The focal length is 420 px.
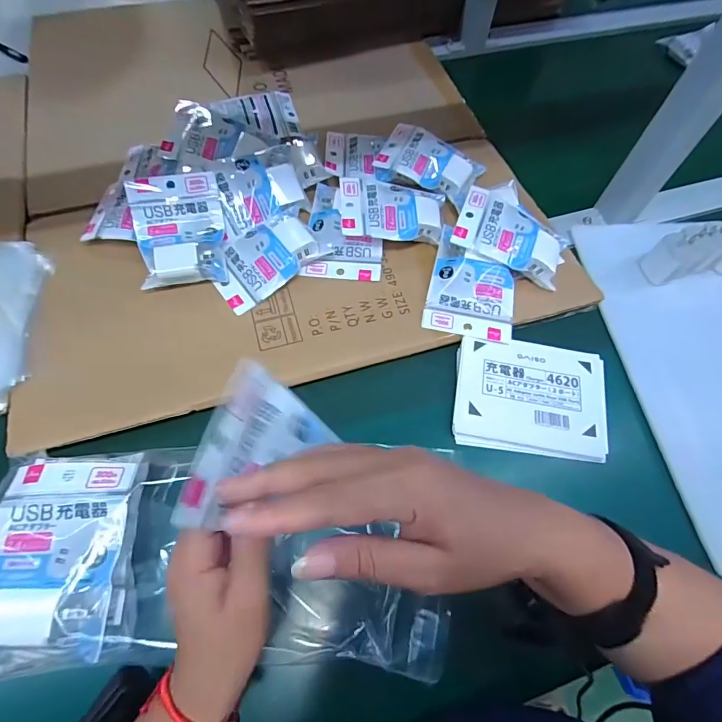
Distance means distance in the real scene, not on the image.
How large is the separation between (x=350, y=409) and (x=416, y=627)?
0.636 ft

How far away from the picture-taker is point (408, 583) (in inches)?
7.55

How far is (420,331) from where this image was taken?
46.3 cm

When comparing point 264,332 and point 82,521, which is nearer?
point 82,521

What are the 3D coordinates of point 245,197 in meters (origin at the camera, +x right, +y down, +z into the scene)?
(-0.139, -0.197, 0.505)

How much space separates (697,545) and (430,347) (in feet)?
0.99

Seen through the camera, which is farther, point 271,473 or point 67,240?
point 67,240

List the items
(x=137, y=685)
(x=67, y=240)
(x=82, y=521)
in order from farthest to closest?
(x=67, y=240)
(x=82, y=521)
(x=137, y=685)

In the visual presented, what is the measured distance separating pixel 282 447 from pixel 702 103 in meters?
0.53

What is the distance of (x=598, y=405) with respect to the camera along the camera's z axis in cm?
43.5

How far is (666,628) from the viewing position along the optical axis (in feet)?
0.84

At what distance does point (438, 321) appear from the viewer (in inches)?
18.35

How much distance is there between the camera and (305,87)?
0.66 meters

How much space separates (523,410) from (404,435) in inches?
5.01

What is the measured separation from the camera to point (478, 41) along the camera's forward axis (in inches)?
29.57

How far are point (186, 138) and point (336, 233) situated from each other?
23.3 centimetres

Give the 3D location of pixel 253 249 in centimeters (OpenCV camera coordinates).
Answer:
(-12.5, -12.9, 48.8)

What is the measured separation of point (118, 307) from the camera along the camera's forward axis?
45.7 centimetres

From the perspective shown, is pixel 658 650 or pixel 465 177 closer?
pixel 658 650

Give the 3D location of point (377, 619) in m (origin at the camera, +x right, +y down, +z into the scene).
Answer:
(0.014, 0.208, 0.339)

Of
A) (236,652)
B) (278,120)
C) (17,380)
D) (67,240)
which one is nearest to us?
(236,652)

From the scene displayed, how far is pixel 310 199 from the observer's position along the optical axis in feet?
1.79

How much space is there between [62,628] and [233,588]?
0.15 metres
